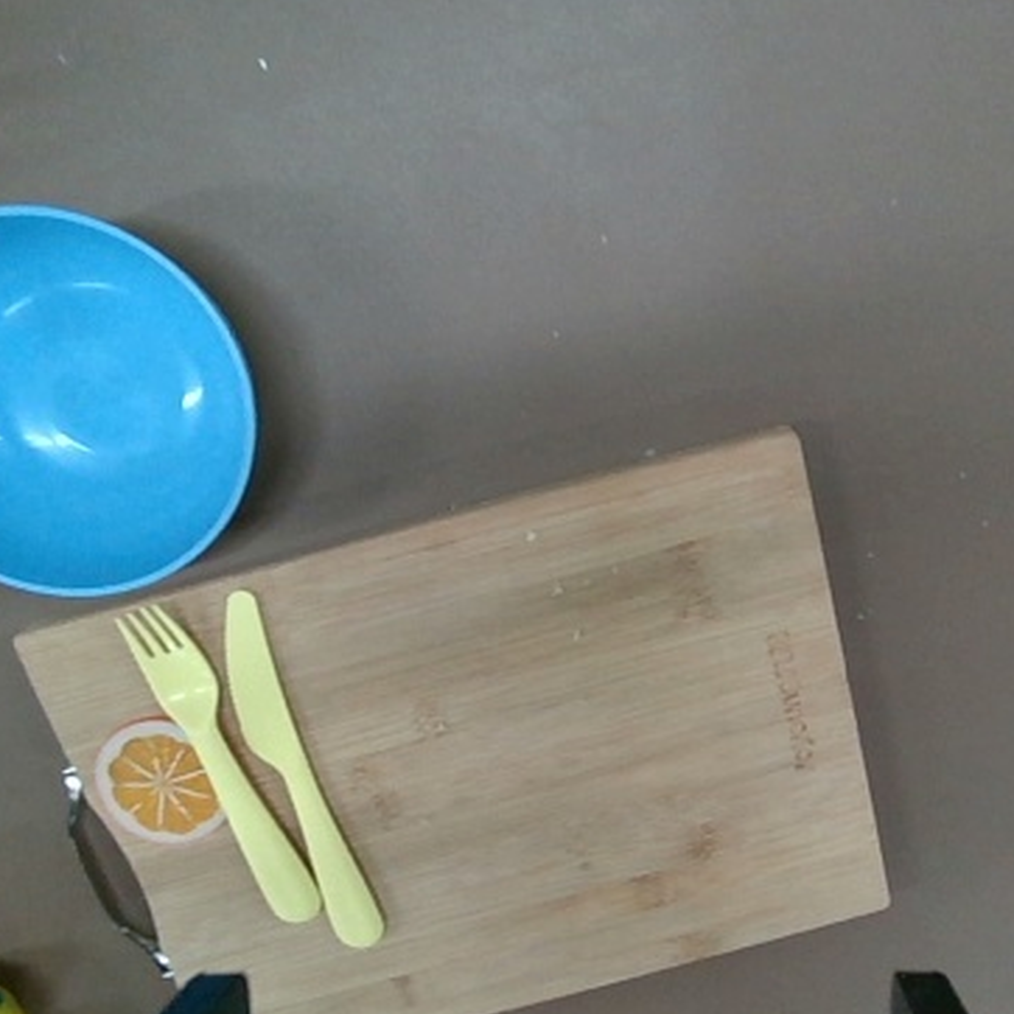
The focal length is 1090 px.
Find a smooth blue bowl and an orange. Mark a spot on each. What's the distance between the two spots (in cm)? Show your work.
Smooth blue bowl: pixel (46, 385), depth ~ 40.3 cm
Orange: pixel (158, 796), depth ~ 45.6 cm
Offset in the image plane ~ 16.5 cm
Depth offset = 45.6 - 40.3 = 5.3 cm
Straight-line distance = sqrt(offset in the image plane**2 + depth offset**2) = sqrt(16.5**2 + 5.3**2) = 17.3 cm
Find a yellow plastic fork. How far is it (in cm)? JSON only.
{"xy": [180, 679], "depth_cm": 43.9}
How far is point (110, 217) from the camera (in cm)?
40.1
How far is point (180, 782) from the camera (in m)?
0.46
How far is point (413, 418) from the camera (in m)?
0.43
